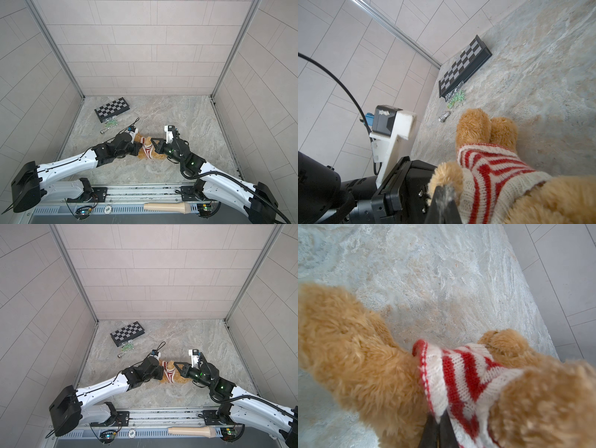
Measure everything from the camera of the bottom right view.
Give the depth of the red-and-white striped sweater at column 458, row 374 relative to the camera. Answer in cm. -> ~8.7 centimeters
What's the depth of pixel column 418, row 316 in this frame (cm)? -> ~24.8 centimeters
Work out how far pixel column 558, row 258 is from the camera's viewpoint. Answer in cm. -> ~50.8 centimeters
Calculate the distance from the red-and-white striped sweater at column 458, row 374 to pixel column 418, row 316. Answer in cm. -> ~18.4 centimeters
